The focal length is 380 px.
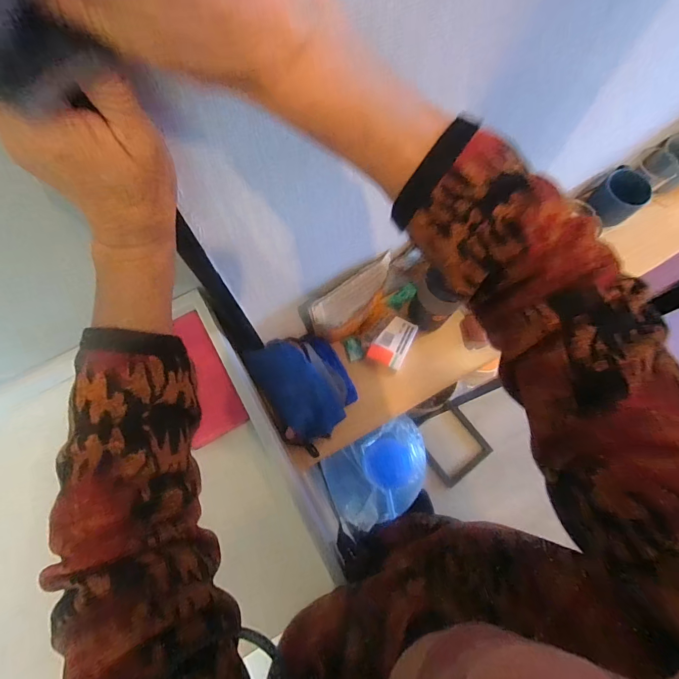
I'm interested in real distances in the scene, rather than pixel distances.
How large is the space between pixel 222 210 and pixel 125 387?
0.491 ft

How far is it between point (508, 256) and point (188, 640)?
0.887ft

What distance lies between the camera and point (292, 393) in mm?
561

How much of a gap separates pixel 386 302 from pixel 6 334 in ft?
2.248

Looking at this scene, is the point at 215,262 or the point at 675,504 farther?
the point at 215,262

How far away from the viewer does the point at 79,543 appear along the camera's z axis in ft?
0.721

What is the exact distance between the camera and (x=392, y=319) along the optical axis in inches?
24.32

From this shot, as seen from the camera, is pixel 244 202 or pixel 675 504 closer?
pixel 675 504

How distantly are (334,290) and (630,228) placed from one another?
60.1cm

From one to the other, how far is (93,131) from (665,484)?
0.309 metres

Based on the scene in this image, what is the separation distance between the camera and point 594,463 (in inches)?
7.55

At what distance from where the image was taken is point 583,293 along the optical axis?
20.8 centimetres

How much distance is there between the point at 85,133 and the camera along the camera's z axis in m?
0.174

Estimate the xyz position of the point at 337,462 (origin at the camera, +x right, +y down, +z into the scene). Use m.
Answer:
(-0.005, 0.267, 0.827)

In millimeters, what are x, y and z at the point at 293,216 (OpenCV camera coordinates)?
(-42, -112, 348)

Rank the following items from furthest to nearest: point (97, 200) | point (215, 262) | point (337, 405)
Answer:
point (337, 405) → point (215, 262) → point (97, 200)

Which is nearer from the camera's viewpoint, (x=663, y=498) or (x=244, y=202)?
(x=663, y=498)

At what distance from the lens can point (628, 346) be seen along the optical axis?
7.77 inches

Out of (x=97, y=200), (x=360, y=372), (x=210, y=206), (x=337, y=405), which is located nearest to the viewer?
(x=97, y=200)

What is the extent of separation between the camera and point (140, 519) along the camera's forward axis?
9.17 inches

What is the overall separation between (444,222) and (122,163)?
16.6 cm

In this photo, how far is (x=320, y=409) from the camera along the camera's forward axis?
56.1cm

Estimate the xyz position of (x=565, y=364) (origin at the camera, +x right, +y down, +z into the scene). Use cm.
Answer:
(12.3, 1.4, 20.6)
